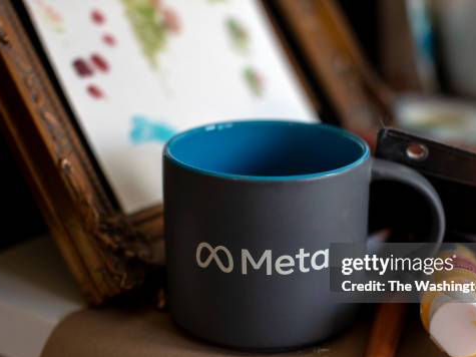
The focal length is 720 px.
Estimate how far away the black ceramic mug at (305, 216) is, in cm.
36.6
